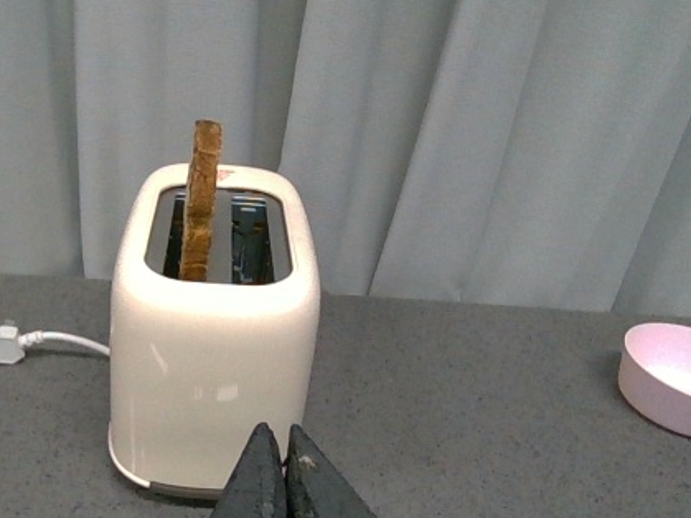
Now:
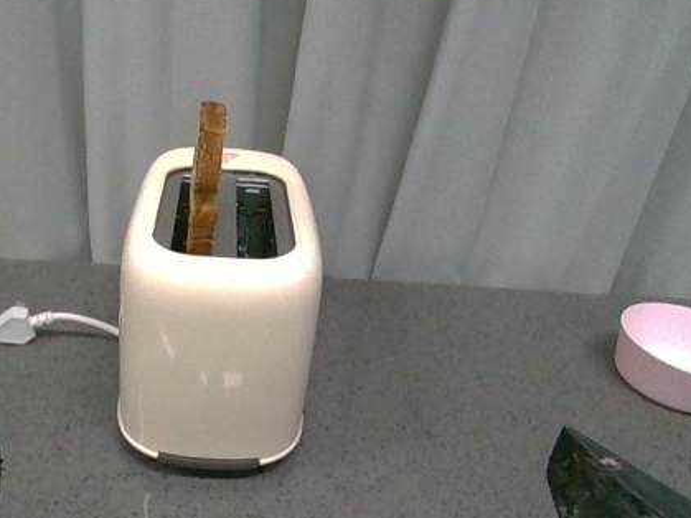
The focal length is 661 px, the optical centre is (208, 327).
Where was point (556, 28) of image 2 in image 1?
[559, 43]
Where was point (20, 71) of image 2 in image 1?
[11, 83]
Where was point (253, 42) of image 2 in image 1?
[249, 54]
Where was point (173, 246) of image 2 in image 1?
[167, 269]
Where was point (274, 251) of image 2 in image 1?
[270, 274]
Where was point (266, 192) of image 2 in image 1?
[262, 210]
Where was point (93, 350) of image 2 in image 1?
[84, 370]
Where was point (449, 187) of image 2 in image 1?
[449, 203]
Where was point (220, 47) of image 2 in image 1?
[215, 59]
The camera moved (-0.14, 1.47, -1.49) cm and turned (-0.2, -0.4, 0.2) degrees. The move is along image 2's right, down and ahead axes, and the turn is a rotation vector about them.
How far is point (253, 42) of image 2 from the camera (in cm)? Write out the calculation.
In image 1: (249, 54)
Lens distortion: small
Corrected for the turn = (249, 54) rotated by (0.2, 0.4, -0.2) degrees = (253, 51)
Parallax in y = 51 - 42 = 9 px, too small to triangulate
Depth by eye ~ 58.4 cm
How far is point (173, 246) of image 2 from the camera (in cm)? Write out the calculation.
In image 1: (167, 269)
Lens distortion: small
Corrected for the turn = (167, 269) rotated by (0.2, 0.4, -0.2) degrees = (171, 267)
Parallax in y = 267 - 246 = 21 px
Pixels from centre = 267 - 327 = -60 px
Depth = (focal length * move down - pixels from centre * move ahead) / parallax = (661 * 1.47 - (-60) * (-1.49)) / 21 = (971.67 - 89.4) / 21 = 882.27 / 21 = 42.0 cm
